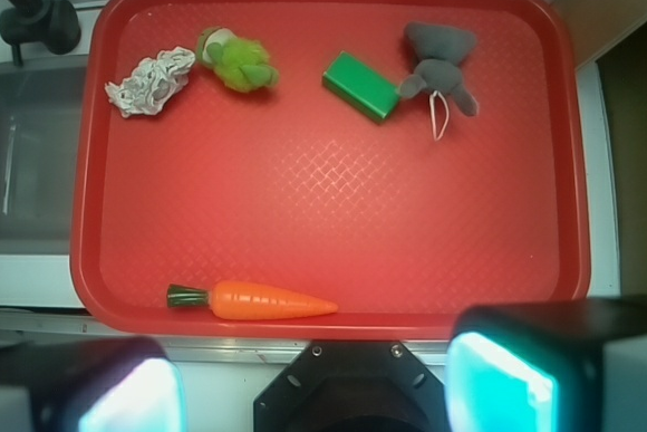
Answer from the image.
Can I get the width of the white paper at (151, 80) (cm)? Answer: 3.4 centimeters
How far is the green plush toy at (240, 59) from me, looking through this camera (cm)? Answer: 26.8 centimeters
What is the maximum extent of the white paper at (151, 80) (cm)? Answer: 7.5 centimeters
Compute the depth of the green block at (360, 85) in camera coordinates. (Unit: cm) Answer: 29.2 centimeters
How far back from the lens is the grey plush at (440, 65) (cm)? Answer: 27.6 centimeters
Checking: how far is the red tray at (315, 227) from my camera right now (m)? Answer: 0.295 meters
